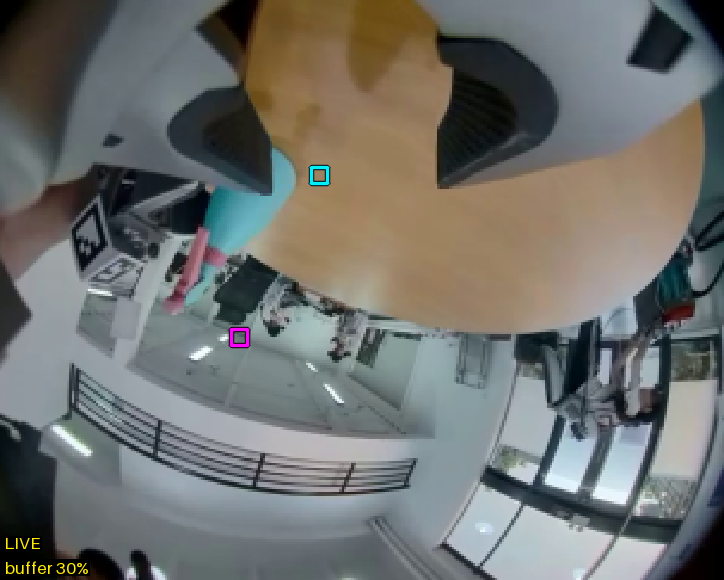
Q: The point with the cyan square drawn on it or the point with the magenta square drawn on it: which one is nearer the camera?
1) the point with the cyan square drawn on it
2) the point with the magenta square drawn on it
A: 1
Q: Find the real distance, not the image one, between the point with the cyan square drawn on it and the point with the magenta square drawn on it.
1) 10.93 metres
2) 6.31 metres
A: 2
